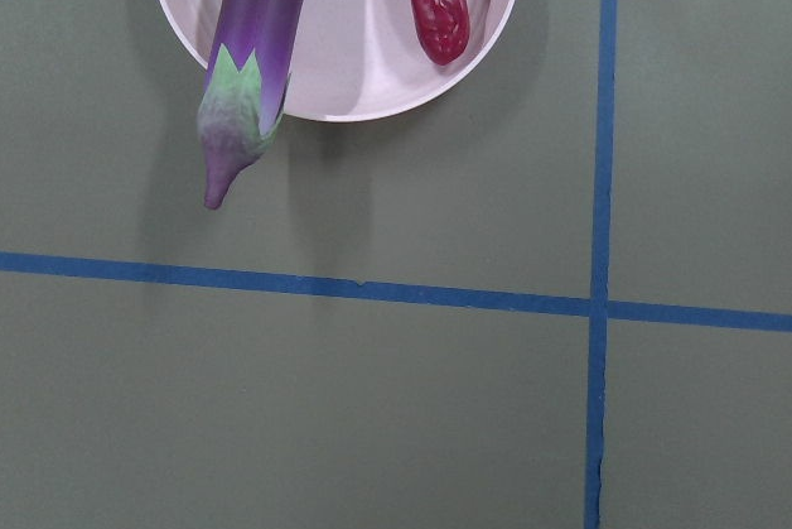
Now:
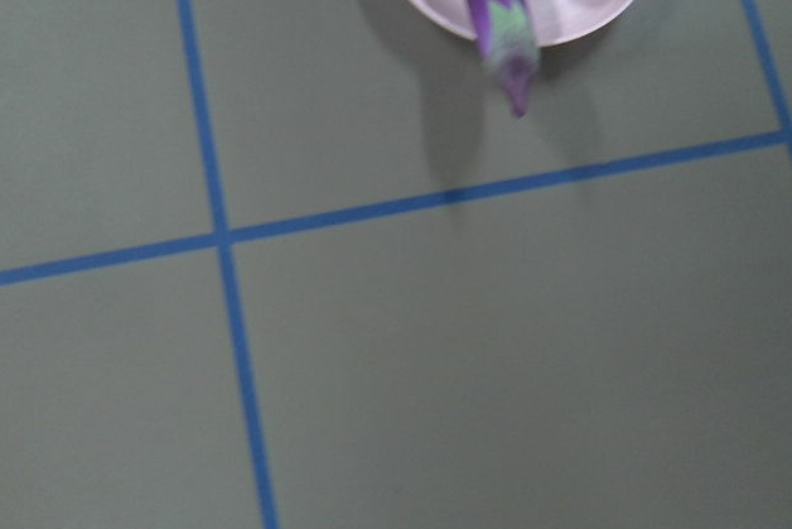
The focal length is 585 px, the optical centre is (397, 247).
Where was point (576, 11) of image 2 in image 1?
[386, 85]
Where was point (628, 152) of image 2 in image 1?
[394, 277]
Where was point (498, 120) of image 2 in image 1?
[247, 192]
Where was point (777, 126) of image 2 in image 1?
[586, 294]
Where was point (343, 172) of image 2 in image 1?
[28, 203]
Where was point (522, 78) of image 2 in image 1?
[226, 160]
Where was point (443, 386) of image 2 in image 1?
[63, 510]
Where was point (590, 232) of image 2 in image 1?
[314, 365]
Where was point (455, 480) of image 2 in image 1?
out of view
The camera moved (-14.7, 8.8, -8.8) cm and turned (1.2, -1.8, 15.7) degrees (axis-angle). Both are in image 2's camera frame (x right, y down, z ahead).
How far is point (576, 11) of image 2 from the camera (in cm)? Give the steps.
In image 1: (386, 85)
Lens distortion: small
Without the rotation = (386, 85) rotated by (-1.2, 1.8, -15.7) degrees = (363, 105)
Parallax in x = 363 − 576 = -213 px
Pixels from centre = 363 − 397 = -34 px
Depth = (focal length × move right − pixels from centre × move ahead) ÷ parallax = (585 × (-14.7) − (-34) × (-8.8)) ÷ (-213) = (-8599.5 − 299.2) ÷ (-213) = -8898.7 ÷ (-213) = 41.8 cm
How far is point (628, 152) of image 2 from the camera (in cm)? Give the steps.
In image 1: (394, 277)
Lens distortion: small
Without the rotation = (394, 277) rotated by (-1.2, 1.8, -15.7) degrees = (422, 286)
Parallax in x = 422 − 628 = -206 px
Pixels from centre = 422 − 397 = 25 px
Depth = (focal length × move right − pixels from centre × move ahead) ÷ parallax = (585 × (-14.7) − 25 × (-8.8)) ÷ (-206) = (-8599.5 − (-220)) ÷ (-206) = -8379.5 ÷ (-206) = 40.7 cm
